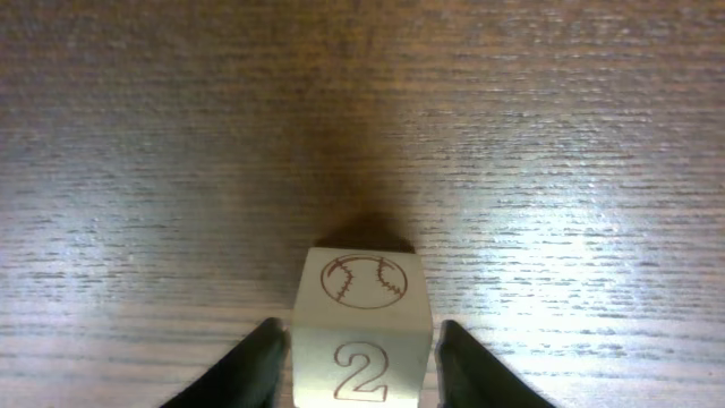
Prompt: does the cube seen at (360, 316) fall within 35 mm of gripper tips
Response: yes

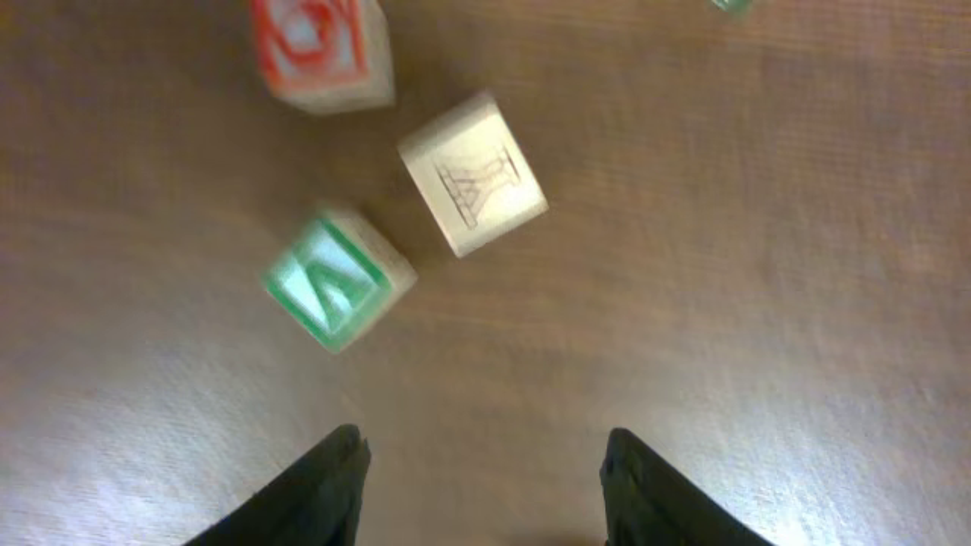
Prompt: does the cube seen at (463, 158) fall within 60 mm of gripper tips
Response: no

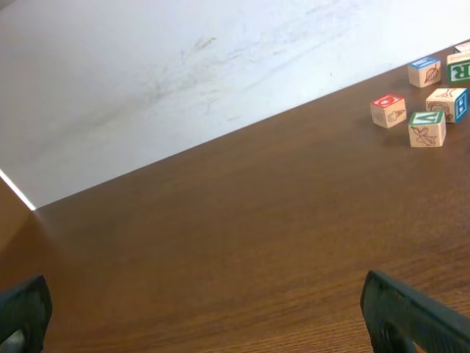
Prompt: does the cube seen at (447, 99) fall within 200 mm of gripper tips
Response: no

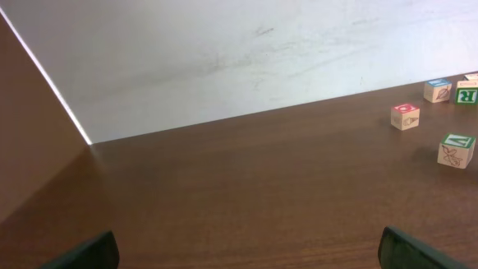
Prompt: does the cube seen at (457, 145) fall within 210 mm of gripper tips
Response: no

